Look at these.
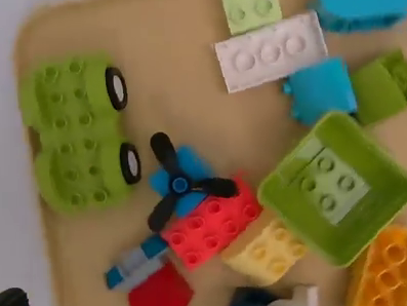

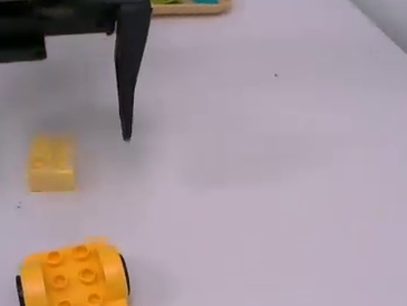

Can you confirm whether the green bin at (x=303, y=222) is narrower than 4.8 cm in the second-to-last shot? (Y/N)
N
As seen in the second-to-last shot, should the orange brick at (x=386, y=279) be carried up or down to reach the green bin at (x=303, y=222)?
up
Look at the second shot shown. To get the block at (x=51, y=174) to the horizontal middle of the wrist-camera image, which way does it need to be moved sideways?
right
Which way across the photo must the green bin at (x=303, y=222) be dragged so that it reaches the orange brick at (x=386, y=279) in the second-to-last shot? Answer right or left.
right
